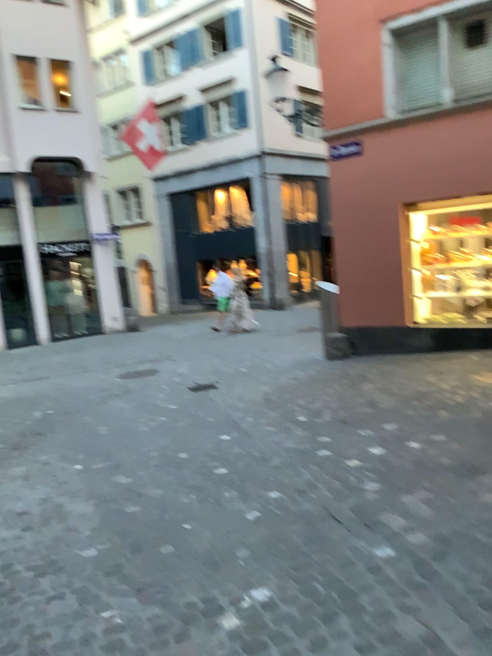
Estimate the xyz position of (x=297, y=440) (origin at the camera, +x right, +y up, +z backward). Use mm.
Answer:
(463, -1062, -4812)

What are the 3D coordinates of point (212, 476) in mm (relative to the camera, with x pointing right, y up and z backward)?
(-244, -1182, -4125)

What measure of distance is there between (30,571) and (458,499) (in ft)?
8.12

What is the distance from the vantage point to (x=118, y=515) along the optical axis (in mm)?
3549

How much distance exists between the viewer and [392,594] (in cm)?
237

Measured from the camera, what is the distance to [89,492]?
4.01m

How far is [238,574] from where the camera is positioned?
106 inches

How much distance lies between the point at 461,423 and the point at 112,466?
119 inches

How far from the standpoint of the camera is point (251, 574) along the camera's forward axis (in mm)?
2670

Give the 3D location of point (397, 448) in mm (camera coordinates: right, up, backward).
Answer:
(1214, -1018, -4336)

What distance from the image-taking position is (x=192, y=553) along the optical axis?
2.94 m

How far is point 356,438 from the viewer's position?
15.5 ft

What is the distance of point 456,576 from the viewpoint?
2459 millimetres

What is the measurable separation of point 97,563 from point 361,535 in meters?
1.43

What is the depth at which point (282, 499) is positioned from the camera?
141 inches
